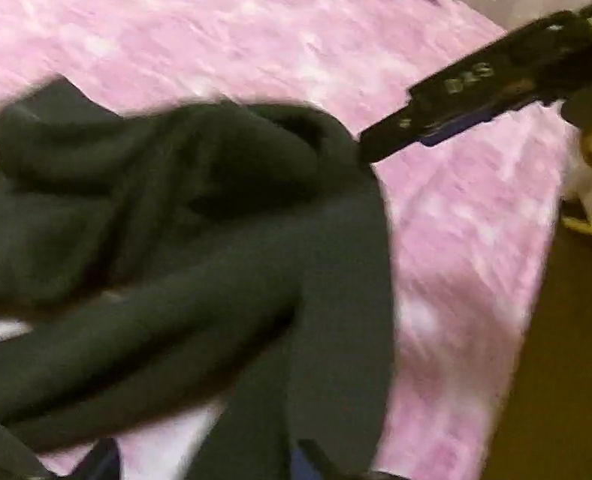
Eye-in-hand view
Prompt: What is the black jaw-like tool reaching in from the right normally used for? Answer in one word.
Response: Gripping

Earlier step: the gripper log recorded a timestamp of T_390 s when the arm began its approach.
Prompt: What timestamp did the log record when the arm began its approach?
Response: The log recorded a timestamp of T_390 s.

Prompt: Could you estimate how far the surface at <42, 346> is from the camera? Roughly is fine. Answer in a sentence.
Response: The depth of the surface at <42, 346> is 318 mm.

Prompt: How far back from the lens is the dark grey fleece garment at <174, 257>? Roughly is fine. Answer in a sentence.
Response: From the look of it, the dark grey fleece garment at <174, 257> is 387 mm from the camera.

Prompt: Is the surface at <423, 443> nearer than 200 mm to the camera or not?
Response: nope

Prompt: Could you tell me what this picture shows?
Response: A black gripper arm reaches in from the right and touches a rumpled dark greenish-grey piece of fabric lying on a pink and white mottled surface.

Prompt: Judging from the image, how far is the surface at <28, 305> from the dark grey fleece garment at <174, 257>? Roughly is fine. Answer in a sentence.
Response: The straight-line distance between the surface at <28, 305> and the dark grey fleece garment at <174, 257> is 107 mm.

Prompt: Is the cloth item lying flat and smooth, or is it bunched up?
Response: It is bunched up, with loose folds.

